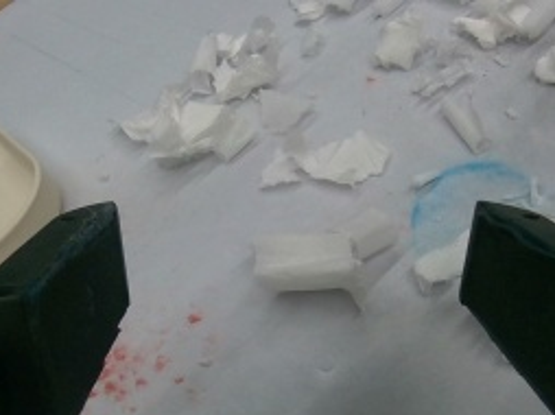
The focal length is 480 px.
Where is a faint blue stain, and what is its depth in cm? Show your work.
Position in the image: (468, 182)
Opposite edges: (412, 224), (515, 171)
Apparent size = √((515 - 412)² + (224 - 171)²) = 116 px
Actual size ≈ 3.9 cm
Distance = focal length × actual size / apparent size = 480 × 3.9 / 116 = 16.1 cm
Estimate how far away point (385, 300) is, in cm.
14.4
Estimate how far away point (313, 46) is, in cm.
22.6
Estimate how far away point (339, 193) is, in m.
0.171
